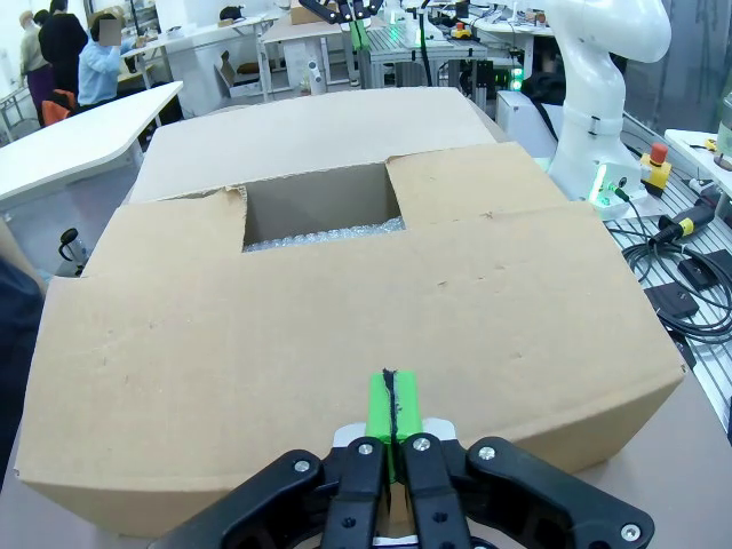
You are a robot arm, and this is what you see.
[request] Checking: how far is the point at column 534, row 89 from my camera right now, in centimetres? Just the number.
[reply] 179.5
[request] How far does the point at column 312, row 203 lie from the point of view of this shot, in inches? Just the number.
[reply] 13.9
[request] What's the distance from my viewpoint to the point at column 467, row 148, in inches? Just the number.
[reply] 13.3
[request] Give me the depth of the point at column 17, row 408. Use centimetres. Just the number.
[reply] 31.5
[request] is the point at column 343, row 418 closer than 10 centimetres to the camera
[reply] No
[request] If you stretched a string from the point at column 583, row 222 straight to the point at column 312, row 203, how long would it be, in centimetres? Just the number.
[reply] 22.1
